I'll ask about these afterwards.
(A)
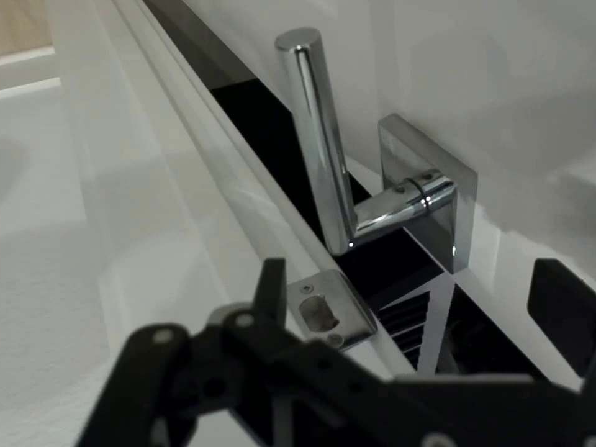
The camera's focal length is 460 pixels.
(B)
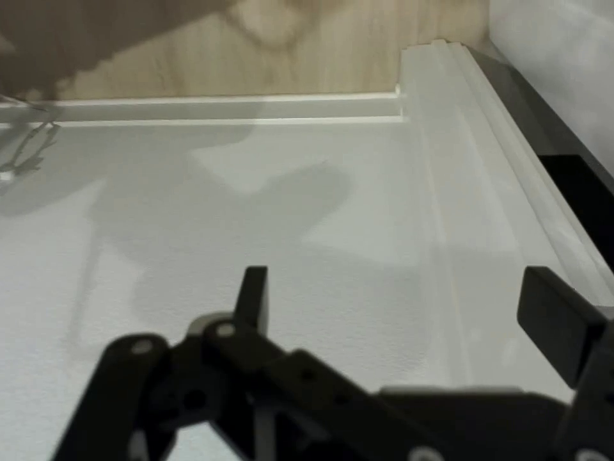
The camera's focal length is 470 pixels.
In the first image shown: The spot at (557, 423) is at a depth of 8.1 centimetres.
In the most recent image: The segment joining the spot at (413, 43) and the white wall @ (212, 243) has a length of 78.0 centimetres.
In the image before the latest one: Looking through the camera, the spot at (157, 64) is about 52.8 centimetres away.
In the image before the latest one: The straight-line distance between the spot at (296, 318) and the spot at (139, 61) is 42.1 centimetres.
